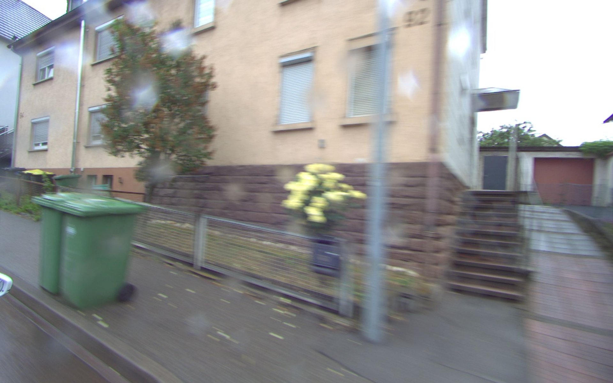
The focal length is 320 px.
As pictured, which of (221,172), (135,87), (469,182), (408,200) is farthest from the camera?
(469,182)

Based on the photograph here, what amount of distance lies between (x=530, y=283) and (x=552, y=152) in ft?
44.6

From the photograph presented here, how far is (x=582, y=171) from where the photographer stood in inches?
576

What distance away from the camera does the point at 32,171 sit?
13.5 metres

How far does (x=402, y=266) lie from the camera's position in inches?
212

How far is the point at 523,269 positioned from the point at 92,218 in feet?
21.3

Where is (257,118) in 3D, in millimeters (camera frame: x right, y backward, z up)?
(-1163, -7238, 1807)

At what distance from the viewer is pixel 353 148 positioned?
235 inches

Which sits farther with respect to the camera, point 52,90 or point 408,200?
point 52,90

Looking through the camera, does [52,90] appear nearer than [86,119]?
No

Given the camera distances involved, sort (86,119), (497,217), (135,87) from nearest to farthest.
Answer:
(135,87), (497,217), (86,119)

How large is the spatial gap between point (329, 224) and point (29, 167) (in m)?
15.8

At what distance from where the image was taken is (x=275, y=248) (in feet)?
21.4

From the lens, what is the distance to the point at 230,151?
7.63m

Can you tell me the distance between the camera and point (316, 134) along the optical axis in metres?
6.40

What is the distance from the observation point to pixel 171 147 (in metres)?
5.31

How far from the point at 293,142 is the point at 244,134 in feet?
4.61

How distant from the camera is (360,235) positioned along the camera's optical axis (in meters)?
5.78

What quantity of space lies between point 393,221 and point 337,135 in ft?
6.38

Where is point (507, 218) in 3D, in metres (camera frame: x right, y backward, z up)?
(4.13, -6.51, -0.37)

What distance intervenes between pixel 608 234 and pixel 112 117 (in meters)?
9.99

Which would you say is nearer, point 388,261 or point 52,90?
point 388,261

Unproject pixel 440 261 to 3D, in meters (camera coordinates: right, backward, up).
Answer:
(2.14, -5.08, -0.96)
